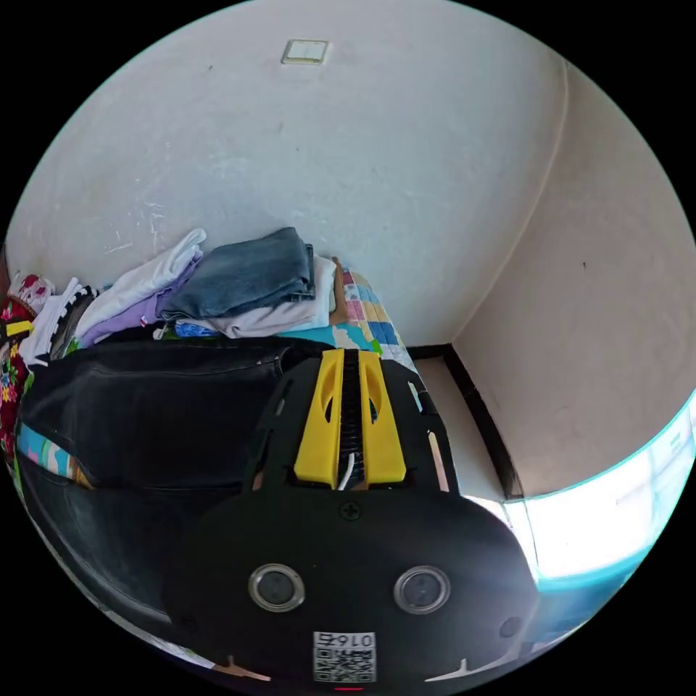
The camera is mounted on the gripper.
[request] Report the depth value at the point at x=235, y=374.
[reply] It's 317mm away.
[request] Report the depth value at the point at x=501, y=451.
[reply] It's 900mm away.
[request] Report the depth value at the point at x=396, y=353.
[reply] It's 479mm away.
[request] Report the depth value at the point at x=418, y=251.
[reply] It's 725mm away.
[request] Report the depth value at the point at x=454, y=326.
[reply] It's 1176mm away.
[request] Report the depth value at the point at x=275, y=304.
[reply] It's 384mm away.
